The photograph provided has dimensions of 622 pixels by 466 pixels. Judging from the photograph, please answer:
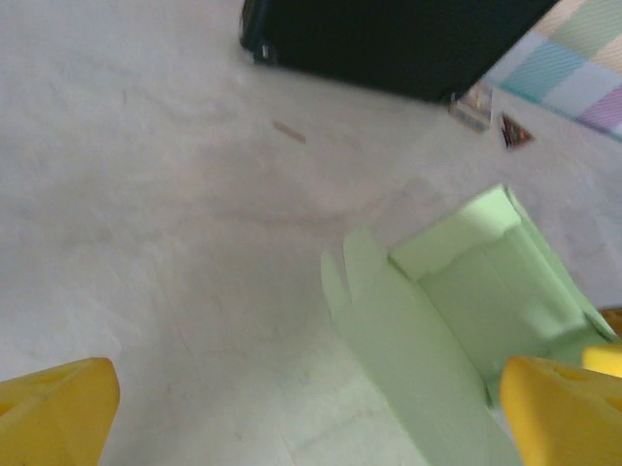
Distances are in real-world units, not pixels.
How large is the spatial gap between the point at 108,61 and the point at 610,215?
0.70 meters

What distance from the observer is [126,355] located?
268 millimetres

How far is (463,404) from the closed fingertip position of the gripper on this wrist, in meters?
0.21

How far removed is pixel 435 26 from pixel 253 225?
279 millimetres

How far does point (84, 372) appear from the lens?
8.1 cm

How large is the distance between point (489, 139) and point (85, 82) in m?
0.50

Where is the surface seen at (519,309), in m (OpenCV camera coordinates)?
(0.174, 0.061, 0.308)

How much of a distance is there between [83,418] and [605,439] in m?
0.10

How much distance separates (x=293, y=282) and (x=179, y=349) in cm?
10.8

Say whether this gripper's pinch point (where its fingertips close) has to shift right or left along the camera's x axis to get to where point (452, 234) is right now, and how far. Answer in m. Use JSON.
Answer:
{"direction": "right", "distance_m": 0.115}

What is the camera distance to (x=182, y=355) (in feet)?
0.92

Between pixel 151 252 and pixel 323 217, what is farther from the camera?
pixel 323 217

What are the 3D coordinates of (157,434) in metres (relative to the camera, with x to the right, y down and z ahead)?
(-0.100, 0.136, 0.256)

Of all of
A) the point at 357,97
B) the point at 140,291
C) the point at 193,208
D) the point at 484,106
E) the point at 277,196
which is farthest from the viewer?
the point at 484,106

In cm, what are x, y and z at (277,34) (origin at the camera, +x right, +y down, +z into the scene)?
(-2.8, -20.1, 38.2)

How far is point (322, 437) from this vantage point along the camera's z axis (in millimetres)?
292

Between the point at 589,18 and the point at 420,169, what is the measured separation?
36.0 centimetres

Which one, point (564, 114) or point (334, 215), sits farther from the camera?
point (564, 114)

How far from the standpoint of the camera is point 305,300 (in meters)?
0.34

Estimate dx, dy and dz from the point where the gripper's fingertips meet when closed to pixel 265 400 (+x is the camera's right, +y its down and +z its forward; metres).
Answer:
(-0.031, 0.092, 0.197)

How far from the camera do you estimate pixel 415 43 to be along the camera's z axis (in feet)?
1.34

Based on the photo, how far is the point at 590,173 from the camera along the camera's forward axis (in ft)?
1.96

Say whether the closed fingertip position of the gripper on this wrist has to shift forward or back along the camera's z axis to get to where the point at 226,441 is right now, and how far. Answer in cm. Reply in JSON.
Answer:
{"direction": "forward", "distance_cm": 17.6}

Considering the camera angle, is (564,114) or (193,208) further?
(564,114)

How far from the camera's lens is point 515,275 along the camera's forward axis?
0.991ft

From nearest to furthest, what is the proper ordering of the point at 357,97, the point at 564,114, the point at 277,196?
the point at 277,196, the point at 357,97, the point at 564,114

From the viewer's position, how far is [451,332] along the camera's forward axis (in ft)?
1.10
